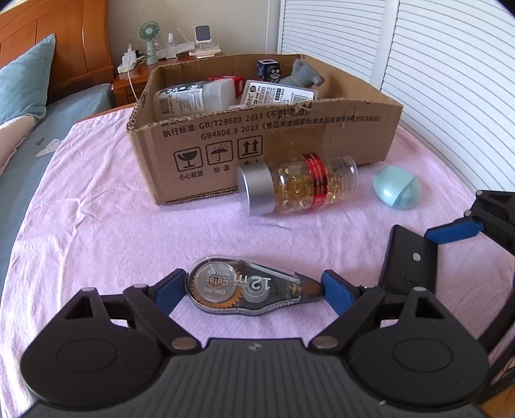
To reach the teal egg-shaped case @ [397, 188], the capsule bottle @ [299, 186] would have to move horizontally in the image, toward the right.
The vertical direction in the picture that takes the white bottle @ [193, 96] to the capsule bottle @ [299, 186] is down.
the on-screen vertical direction for getting the teal egg-shaped case @ [397, 188] to the white bottle @ [193, 96] is up
Left/right direction to push the white bottle @ [193, 96] to the capsule bottle @ [299, 186]: right.
from the camera's view, the cardboard box @ [257, 129] is, relative to the teal egg-shaped case @ [397, 188], on the left.
